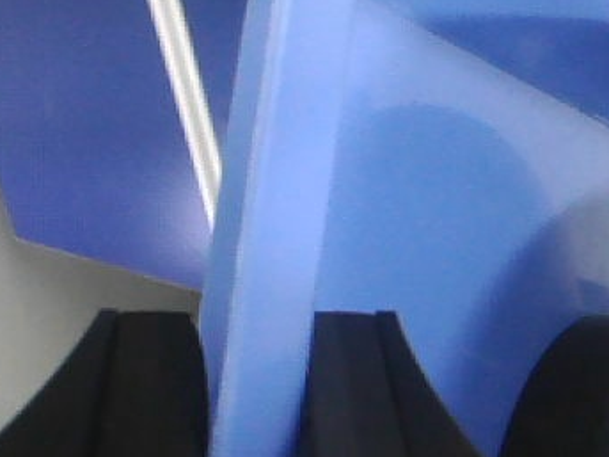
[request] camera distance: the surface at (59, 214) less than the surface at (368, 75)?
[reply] nope
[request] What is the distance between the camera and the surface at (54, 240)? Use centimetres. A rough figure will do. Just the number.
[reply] 102
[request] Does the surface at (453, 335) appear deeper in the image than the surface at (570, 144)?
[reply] nope
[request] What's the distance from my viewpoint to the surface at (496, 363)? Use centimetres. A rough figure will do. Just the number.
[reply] 21
